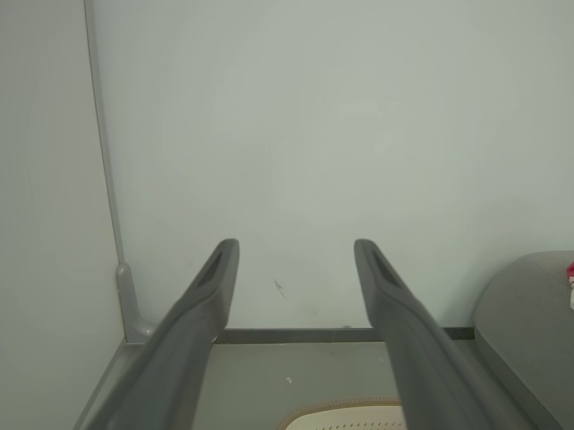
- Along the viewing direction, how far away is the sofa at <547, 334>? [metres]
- 0.536 metres from the camera.
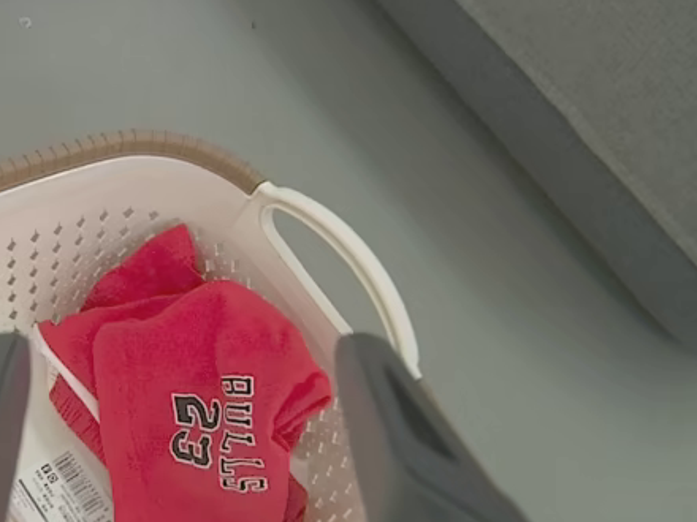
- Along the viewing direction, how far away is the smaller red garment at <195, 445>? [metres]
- 0.356 metres from the camera.
